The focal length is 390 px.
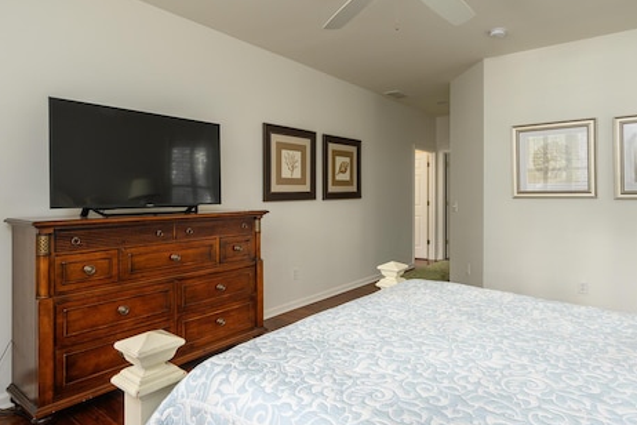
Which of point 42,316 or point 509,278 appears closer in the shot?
point 42,316

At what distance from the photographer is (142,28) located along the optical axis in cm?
293

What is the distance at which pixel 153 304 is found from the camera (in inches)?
99.1

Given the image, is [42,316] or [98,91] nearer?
[42,316]

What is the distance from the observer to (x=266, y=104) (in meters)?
3.81

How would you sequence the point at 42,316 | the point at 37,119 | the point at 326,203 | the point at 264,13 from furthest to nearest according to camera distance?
the point at 326,203 → the point at 264,13 → the point at 37,119 → the point at 42,316

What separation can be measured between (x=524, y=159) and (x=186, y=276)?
313 centimetres

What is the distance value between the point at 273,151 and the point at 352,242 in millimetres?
1673

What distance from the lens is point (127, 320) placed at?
2.40 metres

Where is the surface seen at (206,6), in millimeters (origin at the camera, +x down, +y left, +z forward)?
(-1511, 805, 2905)

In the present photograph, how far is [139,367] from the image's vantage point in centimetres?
119

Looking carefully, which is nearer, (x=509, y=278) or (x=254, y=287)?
(x=254, y=287)

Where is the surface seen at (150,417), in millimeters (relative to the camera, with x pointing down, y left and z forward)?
(581, 468, 1181)

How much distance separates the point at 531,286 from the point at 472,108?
1.93m

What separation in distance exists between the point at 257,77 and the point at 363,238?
94.9 inches

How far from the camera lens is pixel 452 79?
172 inches

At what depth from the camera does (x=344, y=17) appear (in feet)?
7.04

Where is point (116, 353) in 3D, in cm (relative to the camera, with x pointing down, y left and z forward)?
(80, 113, 236)

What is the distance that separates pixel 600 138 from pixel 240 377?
3575mm

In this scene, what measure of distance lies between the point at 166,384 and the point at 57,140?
5.54ft

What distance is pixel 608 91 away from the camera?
122 inches

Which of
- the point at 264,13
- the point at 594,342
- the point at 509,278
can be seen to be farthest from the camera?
the point at 509,278

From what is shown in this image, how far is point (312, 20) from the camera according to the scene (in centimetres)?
304
